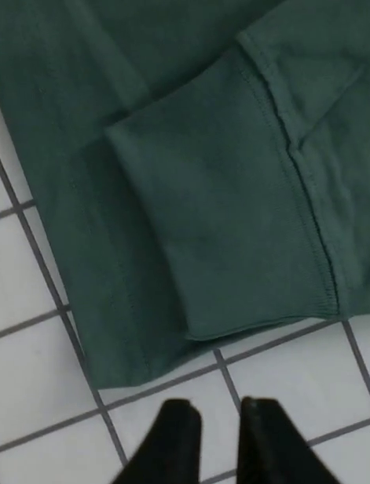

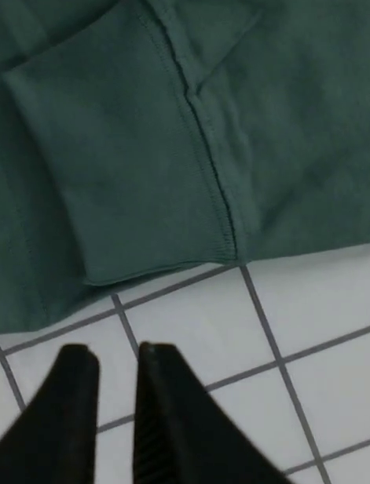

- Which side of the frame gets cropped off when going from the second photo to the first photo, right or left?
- right
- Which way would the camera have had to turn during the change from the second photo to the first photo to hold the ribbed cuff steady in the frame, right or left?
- right
